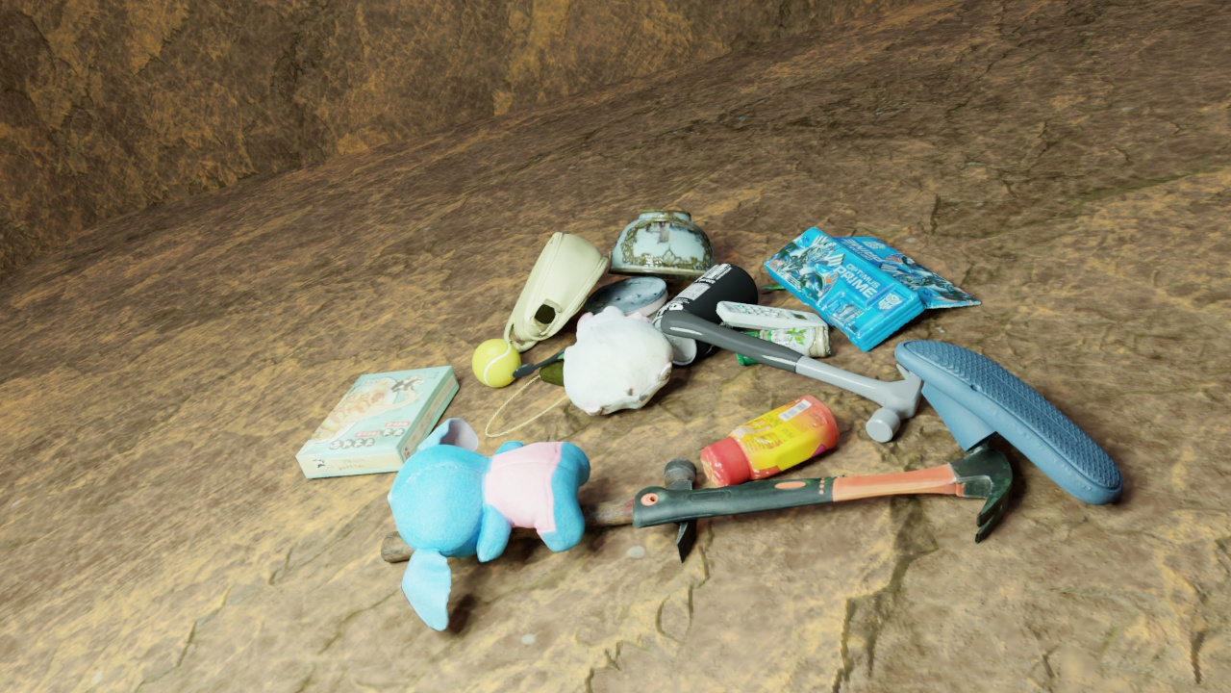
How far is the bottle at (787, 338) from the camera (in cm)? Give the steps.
Edge pixels: (736, 355), (830, 348)
Actual size: about 11.3 cm
Apparent size = sqrt((830 - 736)^2 + (355 - 348)^2) = 94 px
Focal length: about 880 px
Depth = focal length * actual size / apparent size = 880 * 11.3 / 94 = 105.8 cm
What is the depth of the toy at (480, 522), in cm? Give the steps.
Edge pixels: (445, 421), (445, 628)
Actual size: about 19.7 cm
Apparent size = 628 - 421 = 207 px
Depth = focal length * actual size / apparent size = 880 * 19.7 / 207 = 83.7 cm
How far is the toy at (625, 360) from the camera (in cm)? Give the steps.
Edge pixels: (563, 360), (672, 360)
Actual size: about 13.3 cm
Apparent size = 672 - 563 = 109 px
Depth = focal length * actual size / apparent size = 880 * 13.3 / 109 = 107.4 cm
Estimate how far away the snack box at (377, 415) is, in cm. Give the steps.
Edge pixels: (305, 476), (451, 368)
Actual size: about 23.8 cm
Apparent size = sqrt((451 - 305)^2 + (476 - 368)^2) = 182 px
Depth = focal length * actual size / apparent size = 880 * 23.8 / 182 = 115.1 cm
